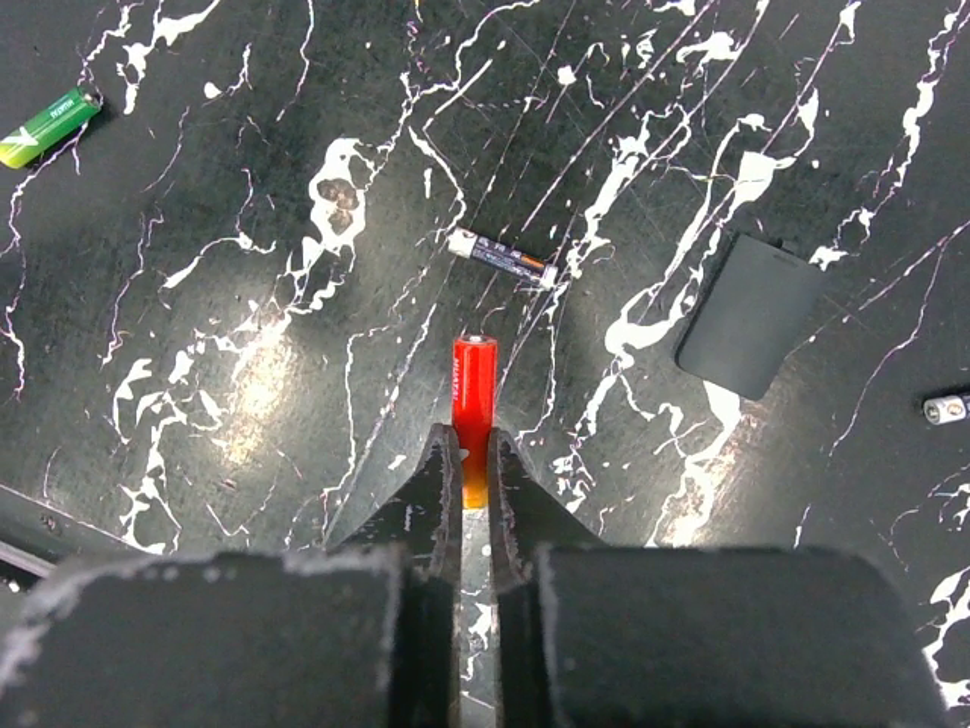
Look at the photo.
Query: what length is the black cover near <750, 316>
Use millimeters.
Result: I make the black cover near <750, 316> about 55mm.
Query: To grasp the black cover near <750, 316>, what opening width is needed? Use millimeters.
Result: 39mm
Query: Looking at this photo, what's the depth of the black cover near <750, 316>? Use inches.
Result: Close to 9.0in.
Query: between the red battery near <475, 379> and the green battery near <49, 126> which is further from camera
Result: The green battery is the more distant one.
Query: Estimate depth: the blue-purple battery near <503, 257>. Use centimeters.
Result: Maybe 22.5cm.
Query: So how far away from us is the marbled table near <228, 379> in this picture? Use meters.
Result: Approximately 0.249m.
